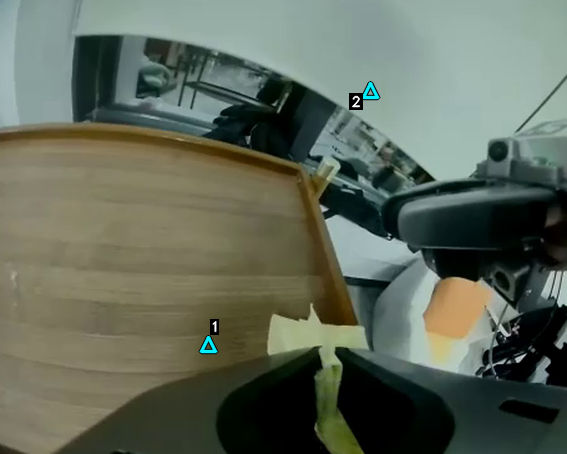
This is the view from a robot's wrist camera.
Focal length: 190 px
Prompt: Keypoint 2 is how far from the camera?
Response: The depth is 508 millimetres.

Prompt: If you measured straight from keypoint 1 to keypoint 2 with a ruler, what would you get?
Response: Estimated: 727 millimetres.

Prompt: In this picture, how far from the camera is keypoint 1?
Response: Close to 102 millimetres.

